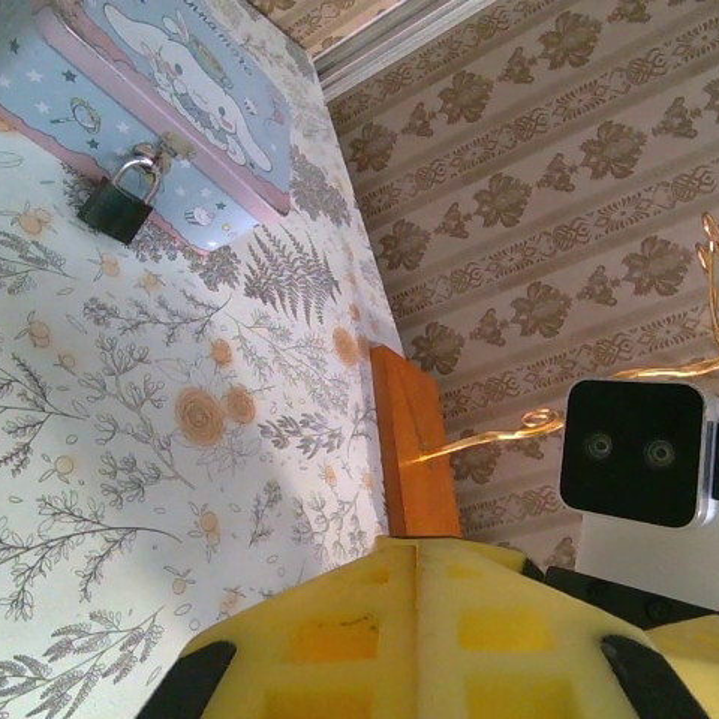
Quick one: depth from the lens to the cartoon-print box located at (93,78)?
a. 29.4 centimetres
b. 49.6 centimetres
a. 29.4 centimetres
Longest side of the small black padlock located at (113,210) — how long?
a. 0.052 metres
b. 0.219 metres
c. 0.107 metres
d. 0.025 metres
a. 0.052 metres
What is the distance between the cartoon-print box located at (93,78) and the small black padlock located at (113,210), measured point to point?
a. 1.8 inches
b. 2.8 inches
b. 2.8 inches
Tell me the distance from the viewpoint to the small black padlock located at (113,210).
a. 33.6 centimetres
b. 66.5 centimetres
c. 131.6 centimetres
a. 33.6 centimetres
